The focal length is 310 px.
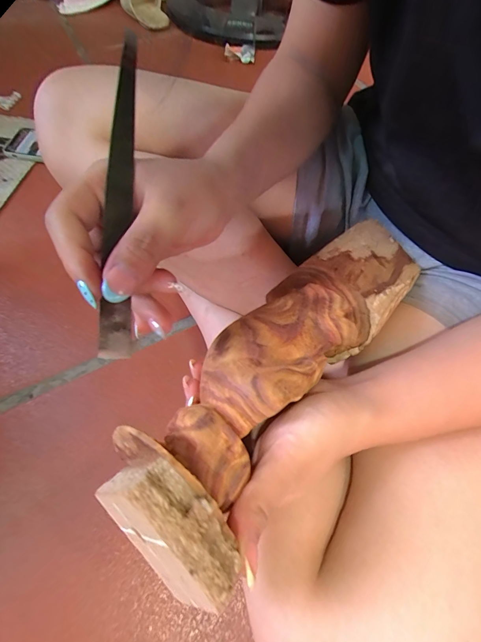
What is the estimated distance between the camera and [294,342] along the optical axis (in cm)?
19.1

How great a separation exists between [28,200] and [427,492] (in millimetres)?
682

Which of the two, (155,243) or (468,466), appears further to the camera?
(468,466)

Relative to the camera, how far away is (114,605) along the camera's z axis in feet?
0.91

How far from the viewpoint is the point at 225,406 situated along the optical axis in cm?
16.2

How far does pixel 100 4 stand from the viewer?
1029 mm

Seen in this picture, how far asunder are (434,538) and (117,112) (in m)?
0.30

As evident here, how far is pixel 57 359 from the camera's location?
380 millimetres

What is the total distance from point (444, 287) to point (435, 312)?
2.7 centimetres

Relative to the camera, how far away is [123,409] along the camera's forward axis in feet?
1.18

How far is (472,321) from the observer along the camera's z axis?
0.801 ft

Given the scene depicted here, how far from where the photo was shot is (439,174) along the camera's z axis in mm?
235

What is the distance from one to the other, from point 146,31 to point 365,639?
1.23 m

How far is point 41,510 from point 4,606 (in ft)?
0.24

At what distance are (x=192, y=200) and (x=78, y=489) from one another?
313mm

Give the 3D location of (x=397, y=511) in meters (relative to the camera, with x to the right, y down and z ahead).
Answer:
(0.092, 0.112, 0.180)

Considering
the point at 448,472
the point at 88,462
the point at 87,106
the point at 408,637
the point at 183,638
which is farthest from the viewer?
the point at 88,462

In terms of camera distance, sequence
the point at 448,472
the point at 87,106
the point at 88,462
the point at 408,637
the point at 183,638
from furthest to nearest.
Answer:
the point at 88,462
the point at 87,106
the point at 183,638
the point at 448,472
the point at 408,637

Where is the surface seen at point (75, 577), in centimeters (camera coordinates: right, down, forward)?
(-15.3, 23.7, 28.3)

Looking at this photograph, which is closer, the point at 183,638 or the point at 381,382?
the point at 381,382

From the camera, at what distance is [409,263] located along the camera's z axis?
28.6 cm

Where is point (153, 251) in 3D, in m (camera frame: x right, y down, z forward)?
(-0.044, -0.035, 0.154)

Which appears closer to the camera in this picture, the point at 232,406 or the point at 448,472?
the point at 232,406
